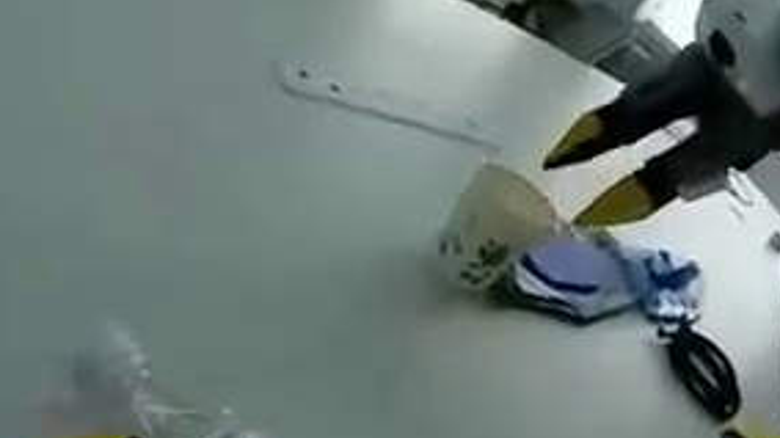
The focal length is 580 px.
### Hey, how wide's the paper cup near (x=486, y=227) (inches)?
Looks like 2.3 inches.

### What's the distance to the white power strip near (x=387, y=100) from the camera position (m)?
About 0.615 meters from the camera.

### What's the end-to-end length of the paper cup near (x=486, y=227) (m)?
0.089 meters end to end.

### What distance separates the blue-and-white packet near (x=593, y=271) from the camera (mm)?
Its depth is about 552 millimeters.

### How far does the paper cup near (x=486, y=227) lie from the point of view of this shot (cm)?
Approximately 39.2 centimeters.

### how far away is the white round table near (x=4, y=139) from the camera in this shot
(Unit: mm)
Roughly 274 millimeters from the viewpoint.

